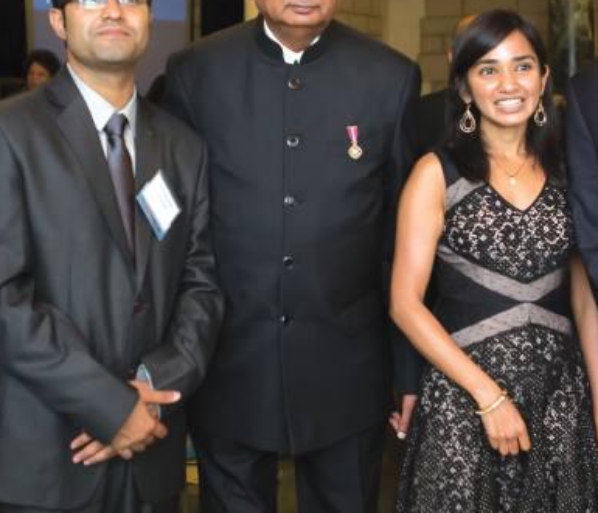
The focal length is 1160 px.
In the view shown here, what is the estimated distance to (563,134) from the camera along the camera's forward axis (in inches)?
98.9

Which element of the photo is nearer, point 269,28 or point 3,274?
point 3,274

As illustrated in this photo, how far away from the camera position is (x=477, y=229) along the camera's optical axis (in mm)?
2422

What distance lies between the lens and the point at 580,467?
2.44 m

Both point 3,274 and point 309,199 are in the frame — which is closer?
point 3,274

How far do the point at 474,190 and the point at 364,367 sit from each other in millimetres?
479

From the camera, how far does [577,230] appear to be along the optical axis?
2.40 m

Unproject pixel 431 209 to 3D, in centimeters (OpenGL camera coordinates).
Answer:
(28, 10, -243)

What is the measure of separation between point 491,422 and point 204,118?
909 millimetres

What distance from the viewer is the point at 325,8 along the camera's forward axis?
2.50 metres

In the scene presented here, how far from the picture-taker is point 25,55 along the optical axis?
650cm

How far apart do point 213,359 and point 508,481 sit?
2.27 feet

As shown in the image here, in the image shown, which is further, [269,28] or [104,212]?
[269,28]

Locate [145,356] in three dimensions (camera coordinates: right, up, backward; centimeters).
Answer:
(-29, -19, -223)

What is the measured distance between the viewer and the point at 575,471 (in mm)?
2419

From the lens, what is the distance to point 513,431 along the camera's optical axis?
2363mm

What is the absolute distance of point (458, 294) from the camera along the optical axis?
2457 millimetres

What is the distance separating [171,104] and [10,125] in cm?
58

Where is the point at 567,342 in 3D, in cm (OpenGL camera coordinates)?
(57, -18, -247)

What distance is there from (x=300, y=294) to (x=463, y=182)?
43cm

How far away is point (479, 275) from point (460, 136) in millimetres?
302
